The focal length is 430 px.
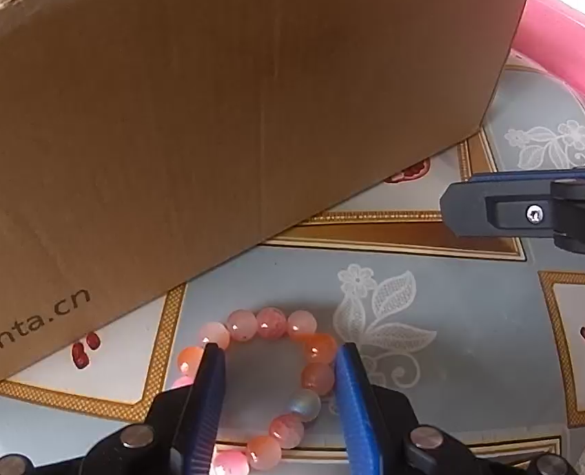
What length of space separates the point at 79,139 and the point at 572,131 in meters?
0.24

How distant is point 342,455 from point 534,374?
0.243 ft

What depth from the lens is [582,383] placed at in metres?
0.12

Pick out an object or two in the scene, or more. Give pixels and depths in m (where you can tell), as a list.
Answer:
- patterned tablecloth (419,400)
- torn cardboard box (149,138): 0.093 m
- beaded bracelet (266,393)

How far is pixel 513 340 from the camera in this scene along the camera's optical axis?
0.440 ft

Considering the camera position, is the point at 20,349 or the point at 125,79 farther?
the point at 20,349

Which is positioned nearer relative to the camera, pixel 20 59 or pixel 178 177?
pixel 20 59

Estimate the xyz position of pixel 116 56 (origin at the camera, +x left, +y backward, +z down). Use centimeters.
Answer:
(3.4, -7.3, -3.6)

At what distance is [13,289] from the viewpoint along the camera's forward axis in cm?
9.5

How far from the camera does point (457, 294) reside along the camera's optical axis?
146 millimetres

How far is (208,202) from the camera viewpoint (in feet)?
0.40

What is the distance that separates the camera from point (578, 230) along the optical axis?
8.0 centimetres

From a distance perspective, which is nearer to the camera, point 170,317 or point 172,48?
point 172,48

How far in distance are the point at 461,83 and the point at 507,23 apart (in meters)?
0.04

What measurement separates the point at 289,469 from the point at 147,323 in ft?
0.22

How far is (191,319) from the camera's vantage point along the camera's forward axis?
136mm

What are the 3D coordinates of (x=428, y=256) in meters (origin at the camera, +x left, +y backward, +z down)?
(-0.052, -0.156, 0.007)

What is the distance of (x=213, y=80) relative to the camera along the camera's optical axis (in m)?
0.09
